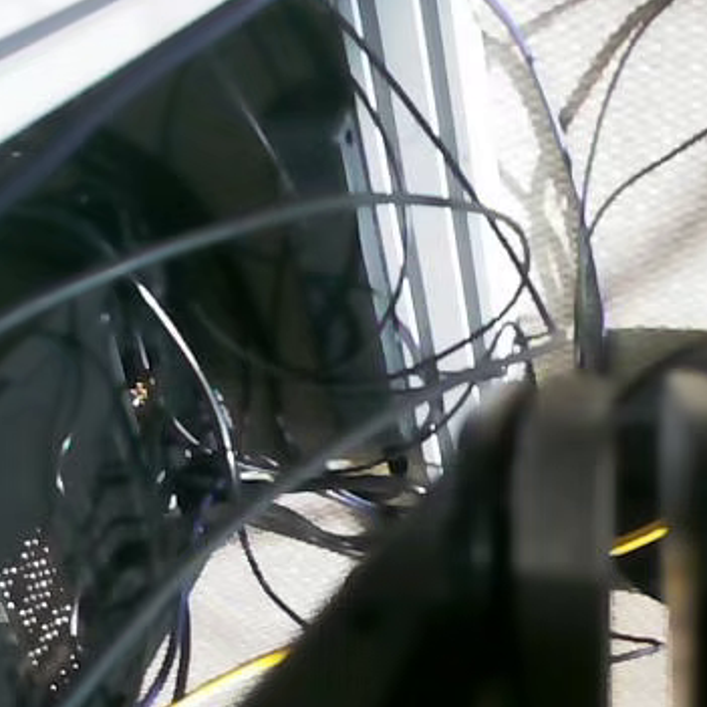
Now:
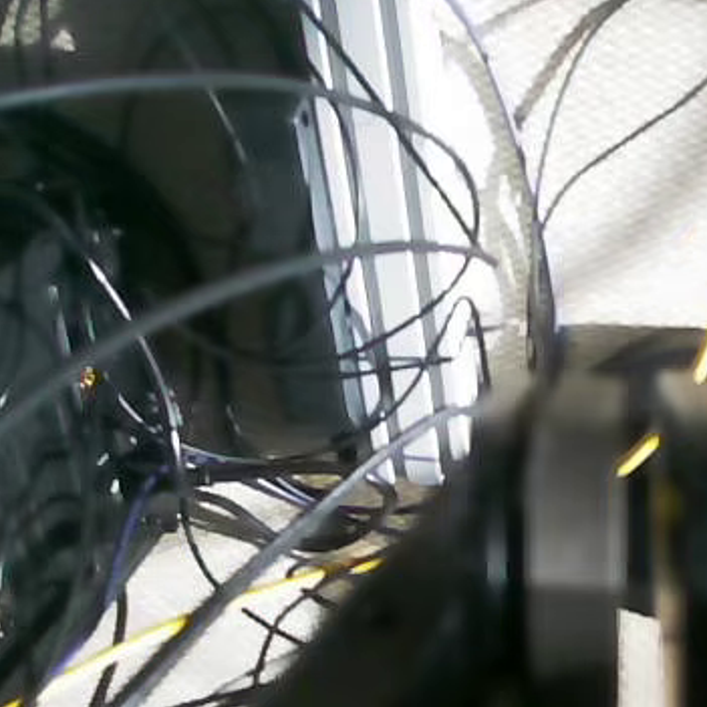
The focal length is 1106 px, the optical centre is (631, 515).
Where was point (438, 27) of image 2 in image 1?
[480, 29]
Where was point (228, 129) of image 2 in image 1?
[271, 155]
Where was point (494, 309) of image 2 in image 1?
[540, 314]
